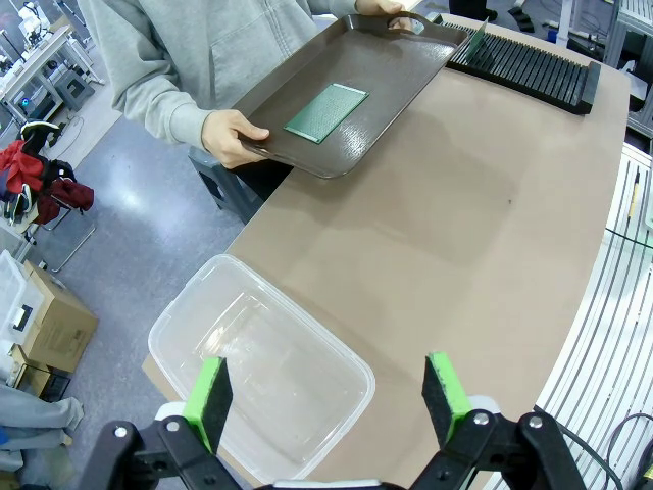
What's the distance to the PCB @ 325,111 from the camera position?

21.8 in

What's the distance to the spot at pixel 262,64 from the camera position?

26.0 in

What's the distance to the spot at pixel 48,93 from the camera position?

115.7 in

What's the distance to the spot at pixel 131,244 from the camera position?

76.5 in

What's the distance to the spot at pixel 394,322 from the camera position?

21.5 in

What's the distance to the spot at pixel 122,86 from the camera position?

21.9 in

